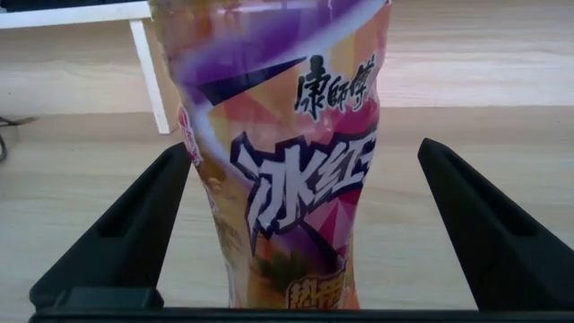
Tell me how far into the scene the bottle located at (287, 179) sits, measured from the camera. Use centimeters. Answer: Approx. 7.2 centimeters
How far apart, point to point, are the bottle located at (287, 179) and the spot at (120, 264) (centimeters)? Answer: Approx. 4.3 centimeters
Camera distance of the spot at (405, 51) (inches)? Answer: Approx. 15.9 inches
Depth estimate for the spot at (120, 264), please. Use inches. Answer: Approx. 2.6 inches
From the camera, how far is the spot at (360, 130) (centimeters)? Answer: Approx. 7.1 centimeters
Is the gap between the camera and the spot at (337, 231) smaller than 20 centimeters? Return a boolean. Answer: True
